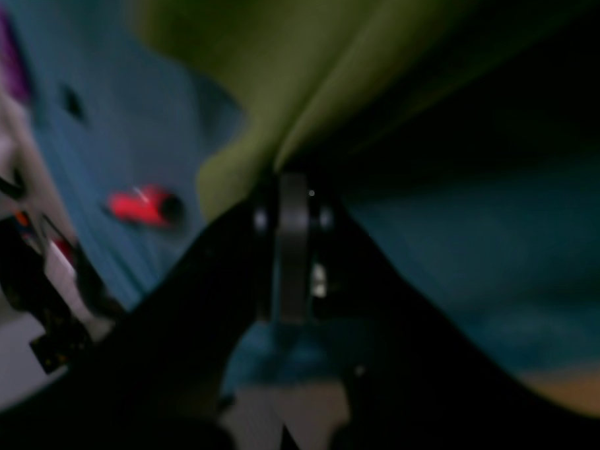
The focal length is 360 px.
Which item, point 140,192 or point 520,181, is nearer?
point 520,181

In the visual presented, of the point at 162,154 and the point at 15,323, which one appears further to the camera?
the point at 15,323

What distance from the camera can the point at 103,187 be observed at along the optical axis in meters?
0.262

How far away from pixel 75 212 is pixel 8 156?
0.242 meters

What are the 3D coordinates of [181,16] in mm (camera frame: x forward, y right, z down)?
(125, -42, -74)

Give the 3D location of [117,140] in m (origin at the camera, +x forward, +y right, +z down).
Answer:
(0.211, -0.109, -0.051)

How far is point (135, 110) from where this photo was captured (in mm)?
184

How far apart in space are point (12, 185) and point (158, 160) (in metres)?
0.512

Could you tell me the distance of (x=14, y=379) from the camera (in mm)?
1239

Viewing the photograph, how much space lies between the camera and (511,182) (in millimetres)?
89

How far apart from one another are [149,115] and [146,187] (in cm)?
4.8

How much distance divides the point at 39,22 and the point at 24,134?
23.2 cm

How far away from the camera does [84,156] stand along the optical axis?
10.41 inches

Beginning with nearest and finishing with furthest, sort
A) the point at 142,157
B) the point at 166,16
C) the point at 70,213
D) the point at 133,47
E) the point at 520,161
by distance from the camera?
1. the point at 520,161
2. the point at 166,16
3. the point at 133,47
4. the point at 142,157
5. the point at 70,213

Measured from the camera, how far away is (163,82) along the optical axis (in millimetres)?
156

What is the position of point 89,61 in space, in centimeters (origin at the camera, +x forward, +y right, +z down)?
(19.7, -11.8, -9.2)

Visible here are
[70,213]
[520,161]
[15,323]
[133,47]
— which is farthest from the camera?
[15,323]

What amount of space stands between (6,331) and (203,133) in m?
1.577

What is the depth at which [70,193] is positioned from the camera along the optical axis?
289mm

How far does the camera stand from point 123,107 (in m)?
0.191

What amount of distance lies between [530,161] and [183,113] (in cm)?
13.0

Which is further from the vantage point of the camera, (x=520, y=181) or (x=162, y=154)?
(x=162, y=154)

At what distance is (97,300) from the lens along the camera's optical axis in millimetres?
348
